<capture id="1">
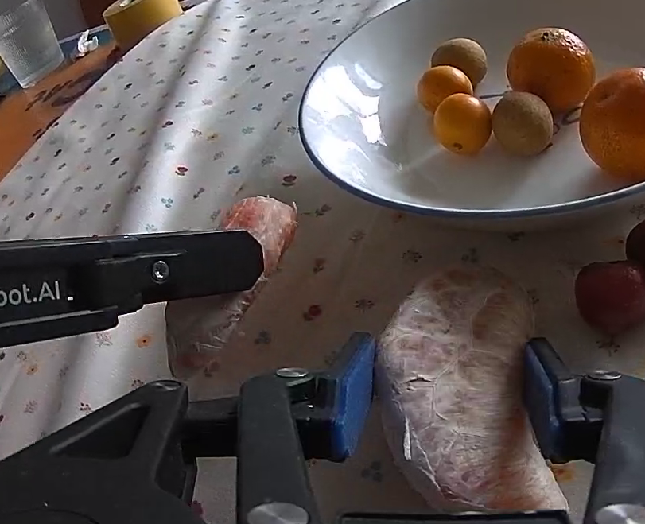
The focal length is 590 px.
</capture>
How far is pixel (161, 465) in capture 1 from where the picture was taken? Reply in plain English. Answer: Approximately 75 millimetres.
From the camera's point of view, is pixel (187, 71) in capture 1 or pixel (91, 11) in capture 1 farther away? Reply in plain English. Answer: Pixel (91, 11) in capture 1.
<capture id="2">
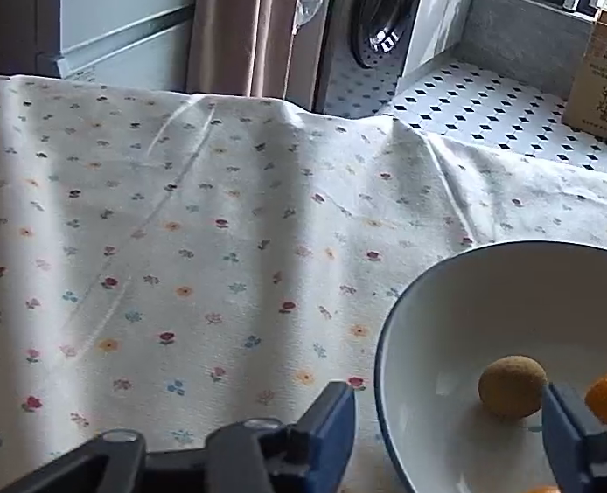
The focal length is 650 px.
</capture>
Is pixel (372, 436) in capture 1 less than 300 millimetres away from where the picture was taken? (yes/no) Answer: yes
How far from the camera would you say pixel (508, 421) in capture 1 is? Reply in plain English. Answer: I'd say 115 millimetres.
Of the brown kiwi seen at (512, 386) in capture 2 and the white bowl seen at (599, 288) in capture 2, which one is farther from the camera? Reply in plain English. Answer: The white bowl, by depth.
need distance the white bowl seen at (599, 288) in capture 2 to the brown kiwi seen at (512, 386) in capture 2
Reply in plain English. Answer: About 86 millimetres apart.
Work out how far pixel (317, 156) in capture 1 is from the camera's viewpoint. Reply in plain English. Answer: Maybe 223 millimetres.
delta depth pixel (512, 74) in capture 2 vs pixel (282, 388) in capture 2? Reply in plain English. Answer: Depth difference is 2389 millimetres.
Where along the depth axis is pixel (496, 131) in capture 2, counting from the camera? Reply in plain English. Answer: I'd estimate 2180 millimetres.
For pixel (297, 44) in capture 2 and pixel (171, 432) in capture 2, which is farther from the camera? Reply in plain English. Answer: That's pixel (297, 44) in capture 2.
